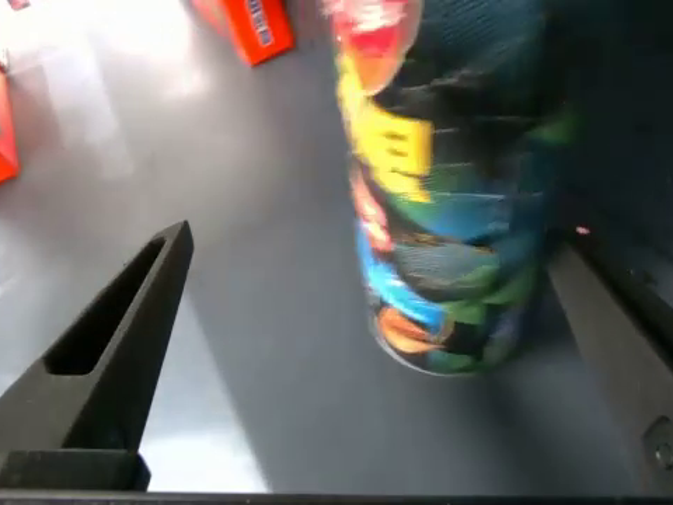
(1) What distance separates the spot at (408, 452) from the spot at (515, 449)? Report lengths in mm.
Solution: 45 mm
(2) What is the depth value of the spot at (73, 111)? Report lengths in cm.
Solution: 38.9 cm
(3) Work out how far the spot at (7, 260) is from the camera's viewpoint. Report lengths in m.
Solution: 0.302 m
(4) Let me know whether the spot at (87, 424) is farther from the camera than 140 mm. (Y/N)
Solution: N
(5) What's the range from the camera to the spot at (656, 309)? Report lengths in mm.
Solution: 89 mm
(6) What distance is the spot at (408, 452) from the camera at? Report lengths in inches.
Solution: 7.9 in
